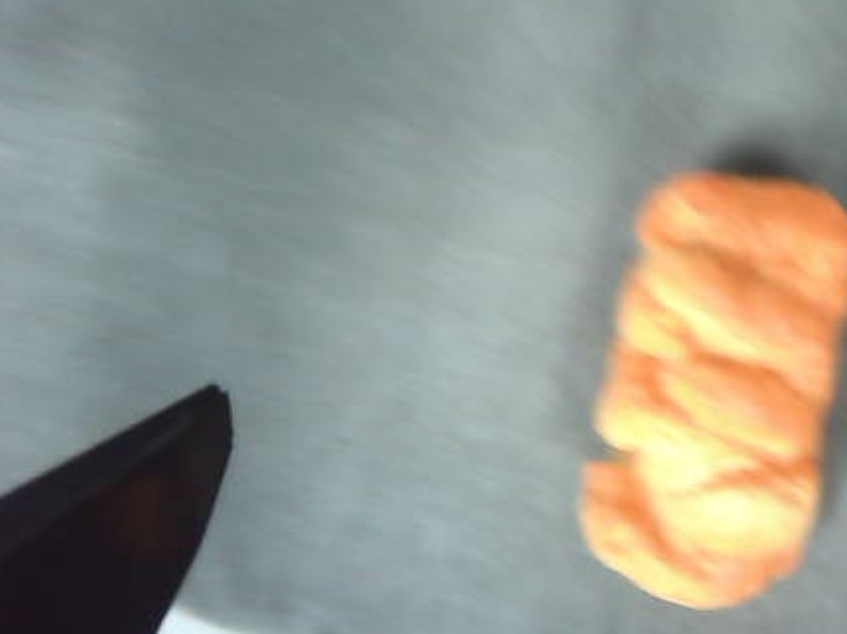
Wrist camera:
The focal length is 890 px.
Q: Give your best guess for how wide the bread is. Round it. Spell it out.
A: two inches
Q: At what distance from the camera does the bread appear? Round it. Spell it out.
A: nine inches
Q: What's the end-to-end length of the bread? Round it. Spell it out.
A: four inches
